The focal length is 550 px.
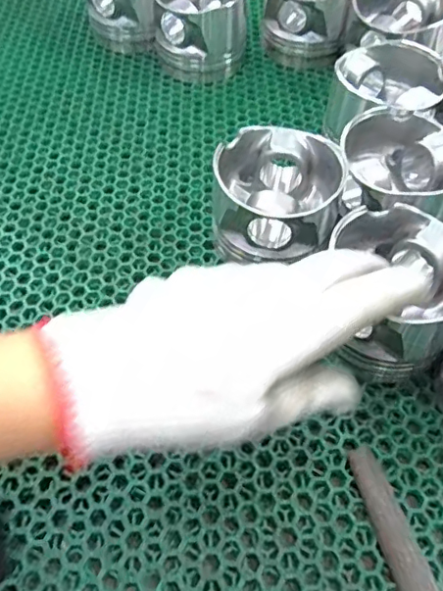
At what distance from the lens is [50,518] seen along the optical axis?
0.990 ft

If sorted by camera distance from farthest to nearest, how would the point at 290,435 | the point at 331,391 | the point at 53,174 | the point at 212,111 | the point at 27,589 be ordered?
1. the point at 212,111
2. the point at 53,174
3. the point at 290,435
4. the point at 27,589
5. the point at 331,391

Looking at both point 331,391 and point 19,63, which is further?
point 19,63

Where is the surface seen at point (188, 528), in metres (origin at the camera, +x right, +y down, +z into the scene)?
(-0.018, 0.127, 0.301)

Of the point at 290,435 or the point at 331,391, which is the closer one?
the point at 331,391

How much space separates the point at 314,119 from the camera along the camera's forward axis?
49.6cm

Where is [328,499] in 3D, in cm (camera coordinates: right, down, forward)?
(6.0, 11.4, 31.1)

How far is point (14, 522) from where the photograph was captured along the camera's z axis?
300 millimetres

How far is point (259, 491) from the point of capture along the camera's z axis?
31.2 cm

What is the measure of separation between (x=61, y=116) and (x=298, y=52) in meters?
0.247

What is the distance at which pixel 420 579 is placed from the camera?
283 mm

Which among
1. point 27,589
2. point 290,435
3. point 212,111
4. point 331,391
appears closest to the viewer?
point 331,391

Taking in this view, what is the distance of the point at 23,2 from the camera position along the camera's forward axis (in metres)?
0.613

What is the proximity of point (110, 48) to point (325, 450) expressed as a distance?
45.3cm

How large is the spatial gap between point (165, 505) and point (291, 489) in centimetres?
7.2

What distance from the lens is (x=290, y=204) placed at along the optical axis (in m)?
0.353

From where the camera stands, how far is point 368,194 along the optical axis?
1.192 ft

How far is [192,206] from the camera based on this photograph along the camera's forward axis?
1.426ft

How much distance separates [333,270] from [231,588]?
172mm

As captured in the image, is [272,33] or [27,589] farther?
[272,33]

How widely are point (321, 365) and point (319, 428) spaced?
0.310 ft

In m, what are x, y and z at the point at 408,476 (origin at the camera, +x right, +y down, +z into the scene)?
(0.107, 0.104, 0.318)
